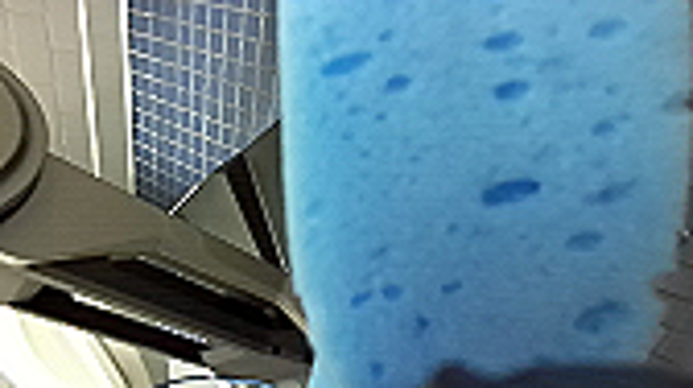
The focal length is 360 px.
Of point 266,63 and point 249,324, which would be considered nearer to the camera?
point 249,324

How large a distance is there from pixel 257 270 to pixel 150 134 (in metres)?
0.94

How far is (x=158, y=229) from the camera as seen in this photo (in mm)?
266

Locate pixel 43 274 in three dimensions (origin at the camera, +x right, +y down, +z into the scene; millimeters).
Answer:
(-179, 47, 219)

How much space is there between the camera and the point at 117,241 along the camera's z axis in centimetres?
24.6

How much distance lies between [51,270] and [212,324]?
0.11 m

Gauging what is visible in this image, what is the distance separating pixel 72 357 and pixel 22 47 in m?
0.72

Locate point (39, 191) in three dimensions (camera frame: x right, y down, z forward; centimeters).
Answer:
(-18.7, -0.3, 22.5)

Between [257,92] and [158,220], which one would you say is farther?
[257,92]

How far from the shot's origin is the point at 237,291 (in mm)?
306

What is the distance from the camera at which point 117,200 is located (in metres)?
0.26

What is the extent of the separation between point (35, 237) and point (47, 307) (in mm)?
101

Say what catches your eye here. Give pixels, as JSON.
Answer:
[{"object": "bright blue sponge", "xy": [484, 187]}]

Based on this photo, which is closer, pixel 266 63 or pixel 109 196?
pixel 109 196

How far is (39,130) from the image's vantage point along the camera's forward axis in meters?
0.21

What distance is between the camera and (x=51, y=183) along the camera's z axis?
23.1 centimetres

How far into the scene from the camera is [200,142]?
3.159ft

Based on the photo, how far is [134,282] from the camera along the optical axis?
0.25 metres
